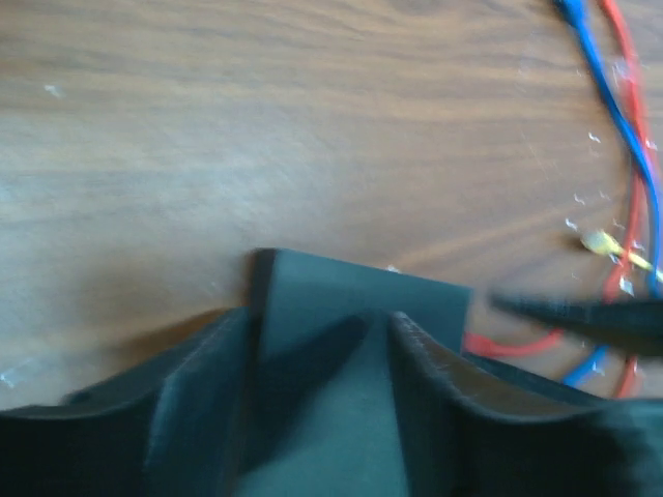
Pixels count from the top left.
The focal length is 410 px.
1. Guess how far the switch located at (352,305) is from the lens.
Roughly 15.9 cm from the viewpoint.
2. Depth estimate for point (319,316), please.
Estimated at 15.1 cm.
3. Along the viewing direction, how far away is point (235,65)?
Point (235,65) sits about 15.9 cm away.
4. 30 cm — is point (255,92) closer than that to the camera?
Yes.
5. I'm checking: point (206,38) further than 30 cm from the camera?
No.
